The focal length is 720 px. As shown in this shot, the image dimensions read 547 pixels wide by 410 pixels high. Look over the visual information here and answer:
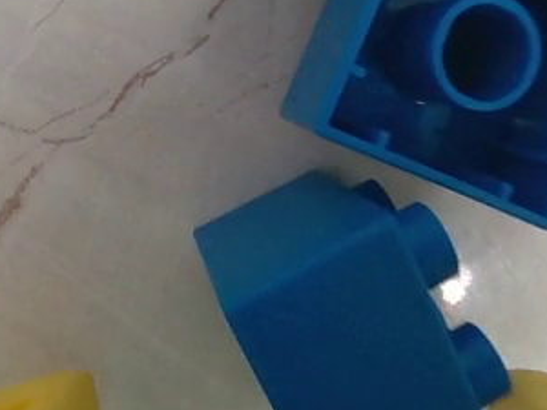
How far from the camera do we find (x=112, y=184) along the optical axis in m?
0.10

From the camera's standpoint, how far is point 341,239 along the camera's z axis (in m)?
0.07

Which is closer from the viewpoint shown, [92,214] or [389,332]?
[389,332]

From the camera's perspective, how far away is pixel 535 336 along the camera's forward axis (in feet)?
0.37

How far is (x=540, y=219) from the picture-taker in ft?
0.27

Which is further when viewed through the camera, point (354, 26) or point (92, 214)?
point (92, 214)

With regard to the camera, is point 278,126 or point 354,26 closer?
point 354,26

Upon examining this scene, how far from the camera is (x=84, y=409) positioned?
90 millimetres

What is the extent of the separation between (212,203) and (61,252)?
2.1cm

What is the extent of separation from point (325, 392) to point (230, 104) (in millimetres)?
41

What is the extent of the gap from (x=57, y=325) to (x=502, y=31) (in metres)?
0.07

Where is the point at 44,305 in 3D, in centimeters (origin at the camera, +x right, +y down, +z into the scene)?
(-3.0, 1.3, 9.7)

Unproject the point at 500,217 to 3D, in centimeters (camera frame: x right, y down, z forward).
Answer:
(3.4, 0.2, 10.7)

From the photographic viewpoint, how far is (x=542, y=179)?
3.31 inches

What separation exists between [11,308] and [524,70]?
71mm

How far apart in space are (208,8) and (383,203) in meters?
0.03

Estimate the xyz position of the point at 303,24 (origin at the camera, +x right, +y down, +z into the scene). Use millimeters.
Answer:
(4, -25, 96)

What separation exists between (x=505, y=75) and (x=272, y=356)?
0.04 meters

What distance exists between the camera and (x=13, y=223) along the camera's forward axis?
0.09m

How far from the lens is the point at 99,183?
95 mm

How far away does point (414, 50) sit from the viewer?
0.264 ft
